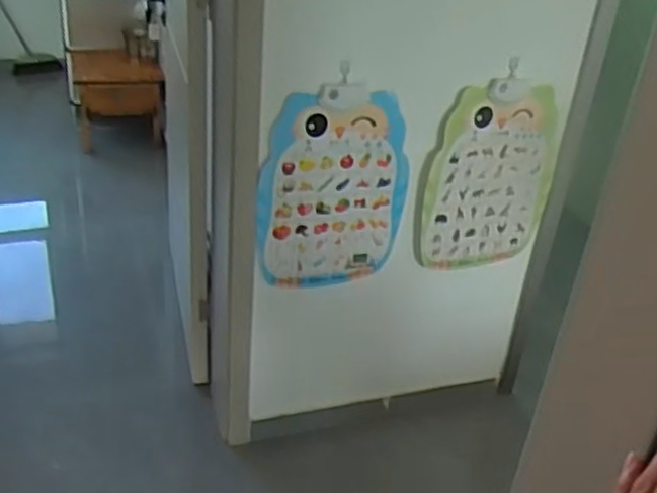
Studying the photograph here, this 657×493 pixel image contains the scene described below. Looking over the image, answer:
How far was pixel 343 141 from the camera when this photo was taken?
5.152ft

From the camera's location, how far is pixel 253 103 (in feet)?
4.810

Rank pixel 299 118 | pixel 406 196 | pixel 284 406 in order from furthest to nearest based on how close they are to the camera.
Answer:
pixel 284 406 → pixel 406 196 → pixel 299 118

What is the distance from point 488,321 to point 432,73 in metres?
0.703

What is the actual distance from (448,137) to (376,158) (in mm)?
179

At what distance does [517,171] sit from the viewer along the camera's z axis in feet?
5.718

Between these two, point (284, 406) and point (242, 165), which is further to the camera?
point (284, 406)

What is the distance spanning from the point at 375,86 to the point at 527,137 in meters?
0.411

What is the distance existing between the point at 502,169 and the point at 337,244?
438 mm

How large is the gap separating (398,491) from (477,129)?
101.1 centimetres

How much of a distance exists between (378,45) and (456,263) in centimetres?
59.8

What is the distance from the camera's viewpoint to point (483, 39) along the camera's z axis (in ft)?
5.155

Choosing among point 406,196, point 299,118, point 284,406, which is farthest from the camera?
point 284,406

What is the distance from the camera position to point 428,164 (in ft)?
5.450

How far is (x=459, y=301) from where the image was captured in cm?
187.8

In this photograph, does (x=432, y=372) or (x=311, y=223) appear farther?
(x=432, y=372)

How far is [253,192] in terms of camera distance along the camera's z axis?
5.108 feet

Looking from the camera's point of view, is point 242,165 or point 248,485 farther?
point 248,485

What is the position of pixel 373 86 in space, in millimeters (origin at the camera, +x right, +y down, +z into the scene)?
(96, -345, 1545)

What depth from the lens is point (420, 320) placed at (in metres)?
1.883

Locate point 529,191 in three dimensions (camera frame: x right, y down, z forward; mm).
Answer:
(501, -136, 1778)

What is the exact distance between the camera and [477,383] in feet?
6.530

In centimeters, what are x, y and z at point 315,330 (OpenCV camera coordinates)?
(-3.3, 21.3, 181.6)
